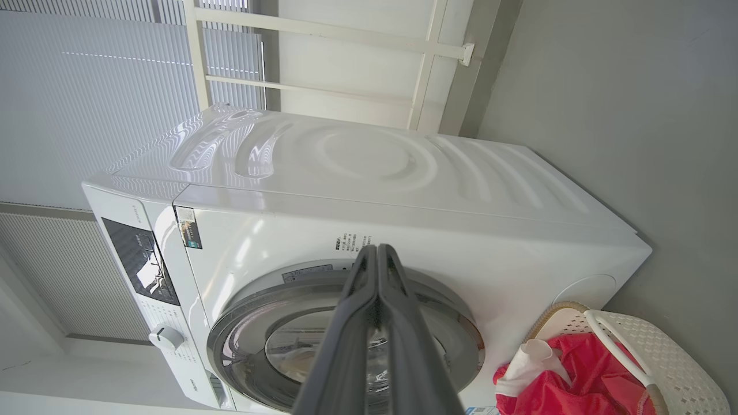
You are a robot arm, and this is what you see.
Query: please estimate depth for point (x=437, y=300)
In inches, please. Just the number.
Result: 15.3
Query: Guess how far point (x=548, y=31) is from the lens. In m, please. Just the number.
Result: 0.746
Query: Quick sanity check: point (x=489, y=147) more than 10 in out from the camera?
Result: Yes
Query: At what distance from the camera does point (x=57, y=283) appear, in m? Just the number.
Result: 1.549
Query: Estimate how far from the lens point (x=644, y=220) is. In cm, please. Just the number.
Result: 44.3
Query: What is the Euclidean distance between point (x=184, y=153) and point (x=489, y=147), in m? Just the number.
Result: 0.650
